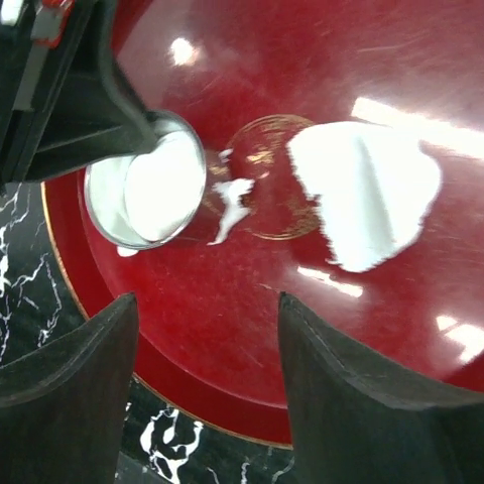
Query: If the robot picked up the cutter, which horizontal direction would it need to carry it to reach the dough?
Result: right
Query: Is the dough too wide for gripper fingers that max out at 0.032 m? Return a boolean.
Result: true
